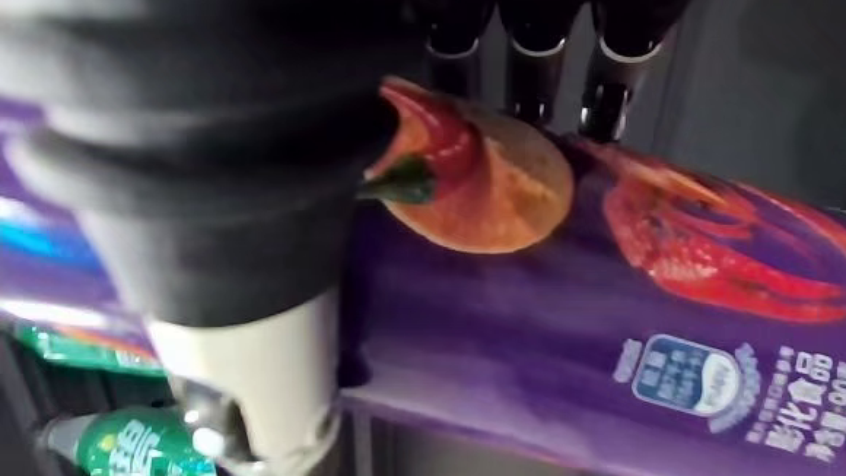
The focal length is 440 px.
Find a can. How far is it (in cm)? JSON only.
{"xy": [607, 310], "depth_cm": 8.8}
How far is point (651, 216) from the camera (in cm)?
9.5
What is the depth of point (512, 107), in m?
0.14
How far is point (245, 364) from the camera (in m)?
0.07
